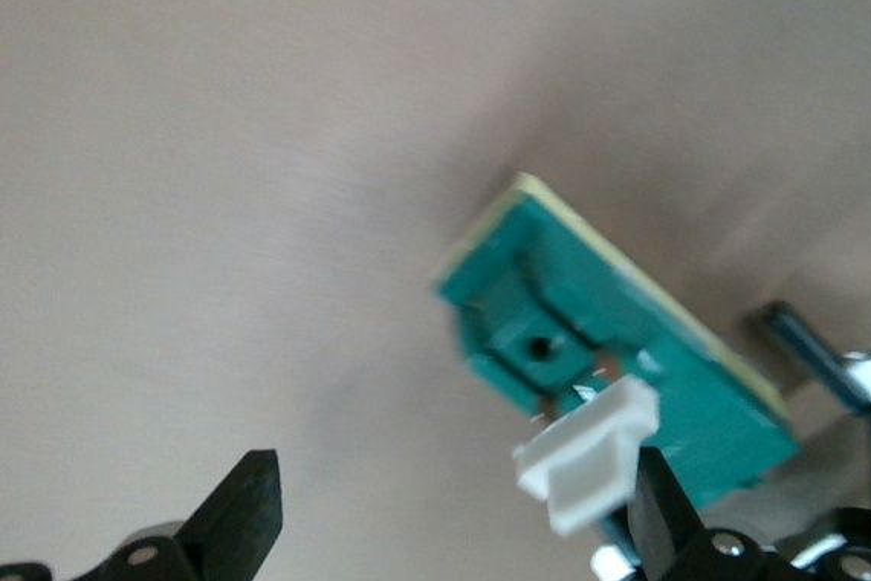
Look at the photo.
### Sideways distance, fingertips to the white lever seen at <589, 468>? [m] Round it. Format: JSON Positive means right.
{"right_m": 0.03}

